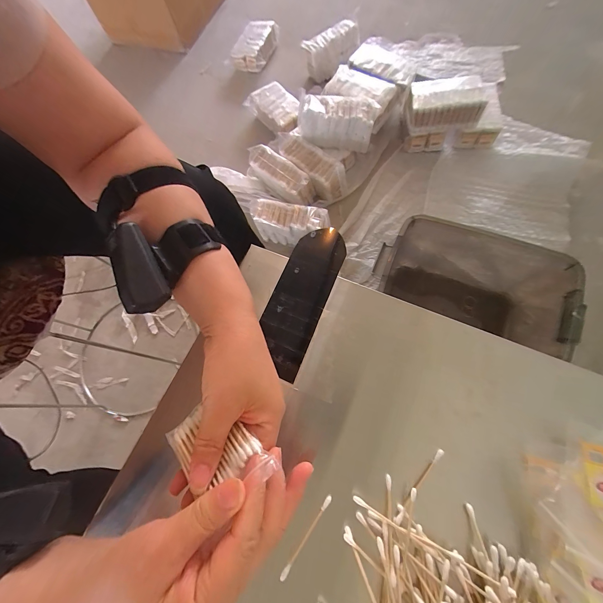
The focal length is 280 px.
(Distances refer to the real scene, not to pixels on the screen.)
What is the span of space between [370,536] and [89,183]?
0.398m

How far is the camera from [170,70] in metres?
1.229

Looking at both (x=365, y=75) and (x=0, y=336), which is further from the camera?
(x=365, y=75)

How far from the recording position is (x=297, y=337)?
0.297 metres

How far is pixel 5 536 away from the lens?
0.582 ft

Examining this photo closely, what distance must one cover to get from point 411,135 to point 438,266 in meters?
0.439

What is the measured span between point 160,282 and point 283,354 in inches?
5.40

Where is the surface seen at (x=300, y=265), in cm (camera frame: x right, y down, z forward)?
(-0.1, -4.2, 32.6)

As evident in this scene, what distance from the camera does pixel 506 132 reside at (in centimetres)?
90.5

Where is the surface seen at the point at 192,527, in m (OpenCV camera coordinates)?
(-0.063, 0.130, 0.160)

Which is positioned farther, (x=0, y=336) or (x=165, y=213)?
(x=0, y=336)

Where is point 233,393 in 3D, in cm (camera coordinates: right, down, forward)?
(-4.9, 6.6, 20.0)

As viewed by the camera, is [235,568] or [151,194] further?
[151,194]

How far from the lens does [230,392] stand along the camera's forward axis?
0.655 ft

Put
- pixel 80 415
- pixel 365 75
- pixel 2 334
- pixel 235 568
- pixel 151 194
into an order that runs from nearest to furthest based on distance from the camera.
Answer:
pixel 235 568
pixel 151 194
pixel 2 334
pixel 80 415
pixel 365 75

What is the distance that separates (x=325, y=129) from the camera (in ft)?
2.691

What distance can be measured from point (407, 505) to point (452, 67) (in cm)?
139.7

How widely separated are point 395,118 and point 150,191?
972mm

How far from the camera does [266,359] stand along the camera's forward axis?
224 mm

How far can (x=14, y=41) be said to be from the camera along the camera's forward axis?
16.9 cm

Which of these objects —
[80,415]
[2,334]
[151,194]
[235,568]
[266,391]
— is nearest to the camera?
[235,568]

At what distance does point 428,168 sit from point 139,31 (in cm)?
131.8

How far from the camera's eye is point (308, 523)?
238mm
